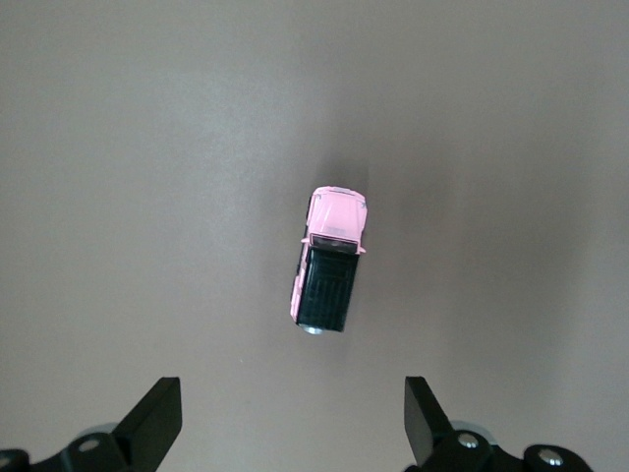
depth check: the spot at pixel (x=101, y=243) vs the spot at pixel (x=561, y=397), which is farther That's the spot at pixel (x=561, y=397).
Report the depth value at the spot at pixel (x=485, y=260). (in meters) Its depth is about 0.377 m.
Please report the distance between the lens and the spot at pixel (x=204, y=411). (in meters) Maybe 0.387 m.
Which has the lower depth value, the spot at pixel (x=492, y=257) or the spot at pixel (x=72, y=59)? The spot at pixel (x=72, y=59) is closest.
